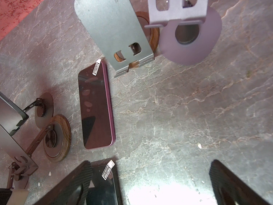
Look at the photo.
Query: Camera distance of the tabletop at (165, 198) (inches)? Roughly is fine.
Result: 7 in
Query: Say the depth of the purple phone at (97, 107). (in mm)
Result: 226 mm
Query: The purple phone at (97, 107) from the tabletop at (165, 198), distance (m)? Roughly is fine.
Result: 0.17 m
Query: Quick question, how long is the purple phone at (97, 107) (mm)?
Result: 145 mm
